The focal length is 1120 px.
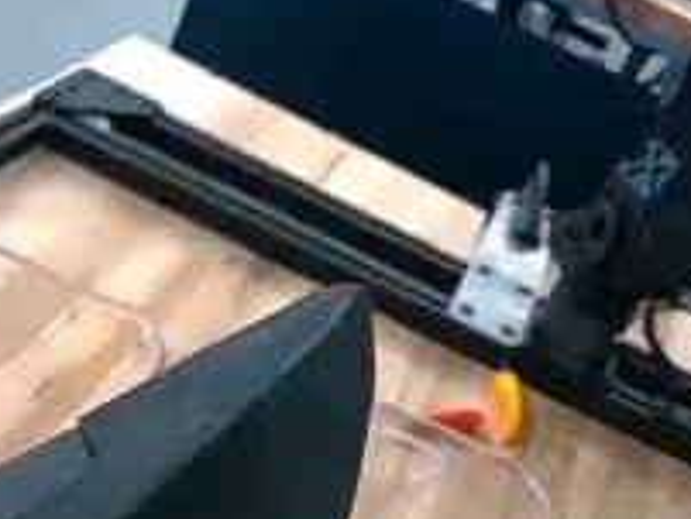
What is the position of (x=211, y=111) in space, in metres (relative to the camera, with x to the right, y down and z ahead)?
(-0.094, -0.110, 0.856)

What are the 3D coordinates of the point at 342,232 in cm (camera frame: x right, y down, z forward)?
(0.0, -1.9, 78.2)

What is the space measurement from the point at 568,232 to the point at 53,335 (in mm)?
302

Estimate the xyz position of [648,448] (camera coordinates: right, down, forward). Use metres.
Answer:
(0.195, 0.124, 0.711)

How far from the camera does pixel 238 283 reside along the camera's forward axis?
720 mm

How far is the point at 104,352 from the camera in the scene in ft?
2.096

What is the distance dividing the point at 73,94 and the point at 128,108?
0.035m

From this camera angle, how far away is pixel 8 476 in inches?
2.98

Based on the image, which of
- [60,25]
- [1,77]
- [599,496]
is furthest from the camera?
[60,25]

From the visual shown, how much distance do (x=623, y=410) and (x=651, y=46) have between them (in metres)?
1.044

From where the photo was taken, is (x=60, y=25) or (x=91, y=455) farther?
(x=60, y=25)

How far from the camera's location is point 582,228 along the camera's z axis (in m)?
0.694

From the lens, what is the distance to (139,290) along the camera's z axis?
68.6cm

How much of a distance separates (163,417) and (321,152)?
787 millimetres

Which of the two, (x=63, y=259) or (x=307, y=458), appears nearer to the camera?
(x=307, y=458)

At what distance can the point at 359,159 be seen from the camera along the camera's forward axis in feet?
2.862

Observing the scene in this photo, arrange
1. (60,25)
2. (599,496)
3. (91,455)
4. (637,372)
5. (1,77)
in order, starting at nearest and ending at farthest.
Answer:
(91,455), (599,496), (637,372), (1,77), (60,25)

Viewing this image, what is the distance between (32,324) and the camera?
63.6 centimetres

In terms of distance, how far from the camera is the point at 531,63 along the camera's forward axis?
63.45 inches

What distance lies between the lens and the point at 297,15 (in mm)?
1707

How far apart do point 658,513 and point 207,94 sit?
0.451 meters

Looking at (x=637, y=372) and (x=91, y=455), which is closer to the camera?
(x=91, y=455)

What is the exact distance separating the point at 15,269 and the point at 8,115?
129mm
